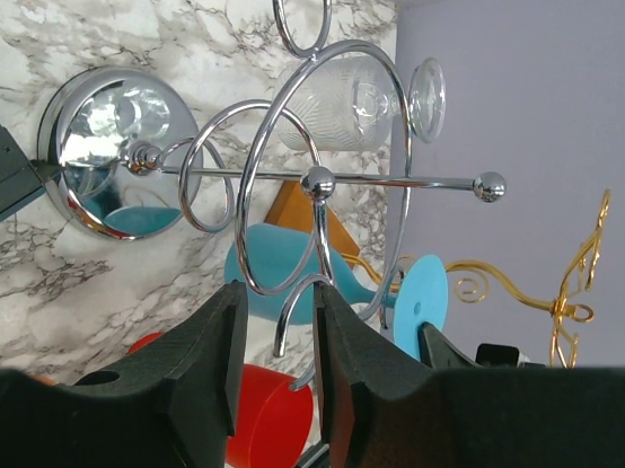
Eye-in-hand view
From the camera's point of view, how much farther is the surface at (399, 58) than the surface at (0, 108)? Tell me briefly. 0.513 meters behind.
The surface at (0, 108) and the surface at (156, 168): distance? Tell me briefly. About 0.113 meters apart.
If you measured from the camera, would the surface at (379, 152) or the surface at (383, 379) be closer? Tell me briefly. It's the surface at (383, 379).
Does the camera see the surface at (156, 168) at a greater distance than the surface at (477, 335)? no
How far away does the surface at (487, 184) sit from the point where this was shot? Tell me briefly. Approximately 0.198 meters.
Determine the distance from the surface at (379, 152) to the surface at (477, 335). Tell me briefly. About 0.374 meters, straight-line.
